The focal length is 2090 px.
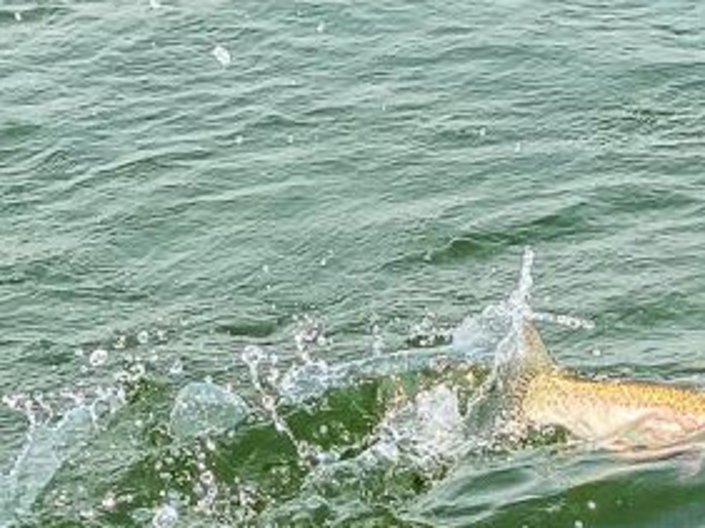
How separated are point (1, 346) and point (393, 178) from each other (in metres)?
1.68

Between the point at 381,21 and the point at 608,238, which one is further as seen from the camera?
the point at 381,21

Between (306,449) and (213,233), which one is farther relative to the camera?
(213,233)

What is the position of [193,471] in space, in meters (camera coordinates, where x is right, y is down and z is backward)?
(-0.45, 0.58, -5.86)

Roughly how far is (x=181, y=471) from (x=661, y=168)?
2410mm

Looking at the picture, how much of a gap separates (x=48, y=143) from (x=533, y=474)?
269 cm

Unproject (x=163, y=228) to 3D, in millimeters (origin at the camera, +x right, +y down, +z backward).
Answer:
(-649, -120, -7188)

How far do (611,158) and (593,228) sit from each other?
0.51 meters

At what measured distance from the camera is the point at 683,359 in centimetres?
637

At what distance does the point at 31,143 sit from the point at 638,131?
7.34ft

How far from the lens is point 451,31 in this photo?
859cm

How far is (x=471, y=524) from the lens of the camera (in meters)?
5.64

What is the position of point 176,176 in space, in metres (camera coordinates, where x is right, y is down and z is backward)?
(-0.63, -0.31, -7.53)

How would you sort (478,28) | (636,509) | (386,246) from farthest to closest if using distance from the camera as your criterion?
(478,28), (386,246), (636,509)

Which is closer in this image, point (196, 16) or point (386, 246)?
point (386, 246)

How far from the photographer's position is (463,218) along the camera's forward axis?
7191mm

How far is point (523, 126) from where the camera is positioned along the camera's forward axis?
7.75m

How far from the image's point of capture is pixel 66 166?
7.59 m

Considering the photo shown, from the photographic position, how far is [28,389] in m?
6.26

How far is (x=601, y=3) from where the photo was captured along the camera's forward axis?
8.75 m

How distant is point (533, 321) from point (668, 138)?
4.63 feet

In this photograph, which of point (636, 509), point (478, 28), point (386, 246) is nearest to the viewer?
point (636, 509)

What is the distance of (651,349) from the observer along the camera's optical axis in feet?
21.1
